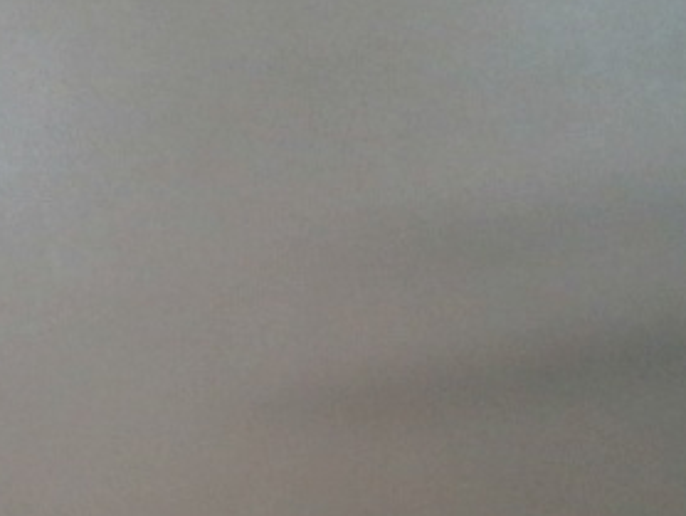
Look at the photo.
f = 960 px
Could you estimate how far the point at (408, 253) is from the camera? Use a full sentence.
The distance between the lens and the point at (408, 253) is 621 mm.
From where this photo was taken, how far away is the point at (188, 509)? Use a full sentence.
Looking through the camera, the point at (188, 509) is about 613 mm away.
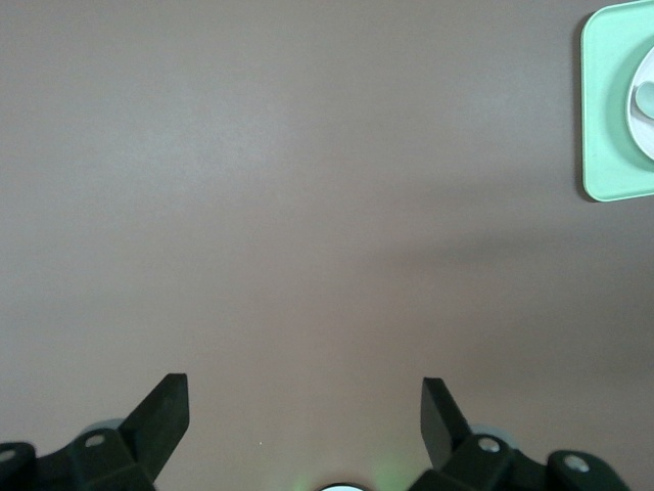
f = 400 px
Could you estimate how far the point at (26, 49) is from the camera? Use a full sentence.
The distance between the lens and the point at (26, 49) is 562 mm.
From where this photo was taken, how far away is the point at (410, 270)? Use a full sentence.
Looking through the camera, the point at (410, 270) is about 625 mm away.
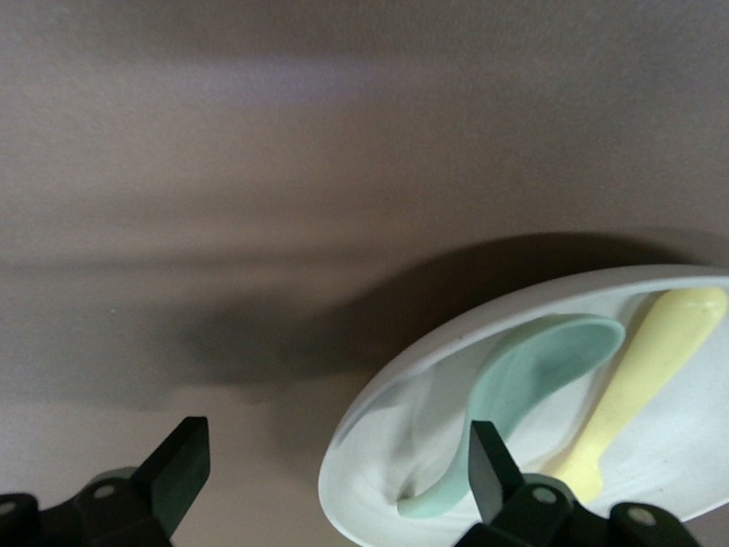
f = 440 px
Could you estimate how far the point at (366, 473) is from the camera? Use a full sentence.
The distance between the lens and the point at (366, 473) is 189 mm.
From where this photo was taken, how far away is the point at (275, 39)? Use a full sentence.
Looking through the camera, the point at (275, 39) is about 93 mm away.
